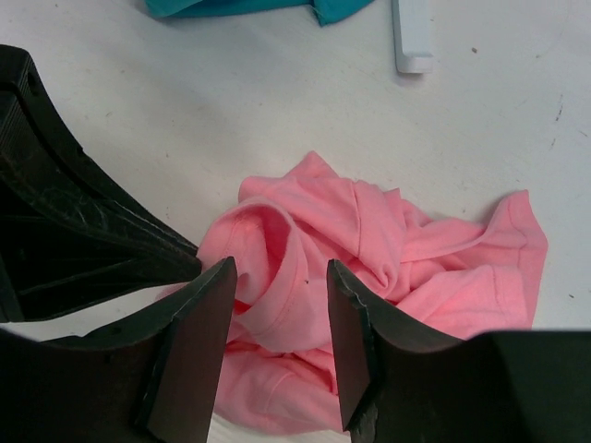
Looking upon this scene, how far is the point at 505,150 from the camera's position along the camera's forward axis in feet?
1.19

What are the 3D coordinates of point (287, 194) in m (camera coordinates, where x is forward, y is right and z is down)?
(0.275, -0.006, -0.025)

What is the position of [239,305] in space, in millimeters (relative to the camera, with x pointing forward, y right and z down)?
(211, -33, 46)

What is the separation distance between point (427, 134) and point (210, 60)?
0.23 meters

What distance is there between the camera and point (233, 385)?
10.14 inches

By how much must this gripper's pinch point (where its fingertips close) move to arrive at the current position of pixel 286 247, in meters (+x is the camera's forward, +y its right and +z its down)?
(0.054, 0.001, -0.005)

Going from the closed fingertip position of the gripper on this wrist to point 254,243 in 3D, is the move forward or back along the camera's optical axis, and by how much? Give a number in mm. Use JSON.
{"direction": "forward", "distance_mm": 53}

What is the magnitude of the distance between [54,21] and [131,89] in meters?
0.10

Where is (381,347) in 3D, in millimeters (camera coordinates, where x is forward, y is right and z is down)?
(66, 16, 22)

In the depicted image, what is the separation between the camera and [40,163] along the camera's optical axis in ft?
0.39

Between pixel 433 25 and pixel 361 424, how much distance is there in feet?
1.39

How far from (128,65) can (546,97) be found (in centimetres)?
43.0

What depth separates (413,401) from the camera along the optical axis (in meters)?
0.06

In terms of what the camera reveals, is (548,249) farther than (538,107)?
No

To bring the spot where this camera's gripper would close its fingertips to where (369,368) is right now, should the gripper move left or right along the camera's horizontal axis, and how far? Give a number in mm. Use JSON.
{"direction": "right", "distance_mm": 21}

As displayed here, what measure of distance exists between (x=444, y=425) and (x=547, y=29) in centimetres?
50.6

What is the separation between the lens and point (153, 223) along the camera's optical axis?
0.17 metres

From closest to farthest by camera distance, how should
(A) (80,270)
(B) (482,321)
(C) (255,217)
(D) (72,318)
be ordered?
(A) (80,270)
(C) (255,217)
(B) (482,321)
(D) (72,318)

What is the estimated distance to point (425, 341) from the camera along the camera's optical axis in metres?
0.07

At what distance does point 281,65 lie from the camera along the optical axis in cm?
35.8

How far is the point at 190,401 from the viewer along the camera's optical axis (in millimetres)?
87

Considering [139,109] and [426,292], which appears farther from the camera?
[139,109]

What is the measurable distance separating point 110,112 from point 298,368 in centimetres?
28.0

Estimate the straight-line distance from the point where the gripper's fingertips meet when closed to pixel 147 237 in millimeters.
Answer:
63

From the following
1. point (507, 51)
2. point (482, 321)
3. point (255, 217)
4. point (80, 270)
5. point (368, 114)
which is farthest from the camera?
point (507, 51)

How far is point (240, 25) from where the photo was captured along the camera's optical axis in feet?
1.19

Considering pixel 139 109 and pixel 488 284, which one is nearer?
pixel 488 284
